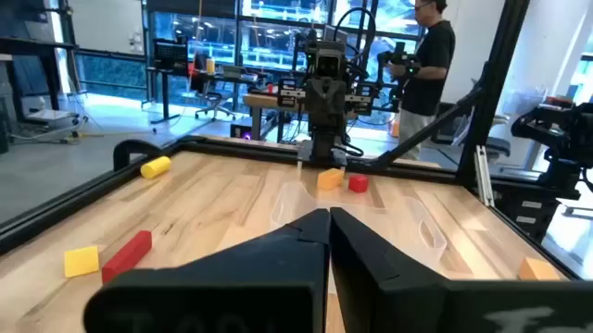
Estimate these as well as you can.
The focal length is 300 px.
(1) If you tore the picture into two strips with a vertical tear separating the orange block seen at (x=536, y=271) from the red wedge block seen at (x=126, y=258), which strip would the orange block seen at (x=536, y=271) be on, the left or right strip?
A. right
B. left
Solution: A. right
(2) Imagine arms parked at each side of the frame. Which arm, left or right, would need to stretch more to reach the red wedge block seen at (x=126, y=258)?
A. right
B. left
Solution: A. right
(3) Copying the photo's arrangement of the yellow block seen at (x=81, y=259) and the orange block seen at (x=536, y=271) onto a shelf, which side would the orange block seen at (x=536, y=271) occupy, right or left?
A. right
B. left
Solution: A. right
